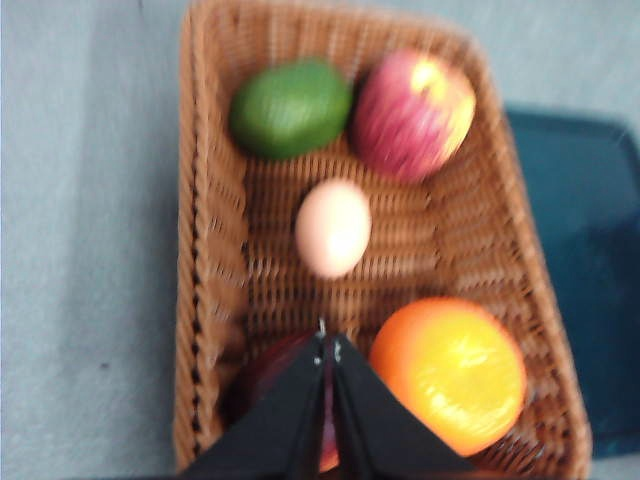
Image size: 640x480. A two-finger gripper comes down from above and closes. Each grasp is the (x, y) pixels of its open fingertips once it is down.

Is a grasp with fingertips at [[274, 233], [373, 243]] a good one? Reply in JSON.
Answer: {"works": true}

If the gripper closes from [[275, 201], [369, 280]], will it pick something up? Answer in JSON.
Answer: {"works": true}

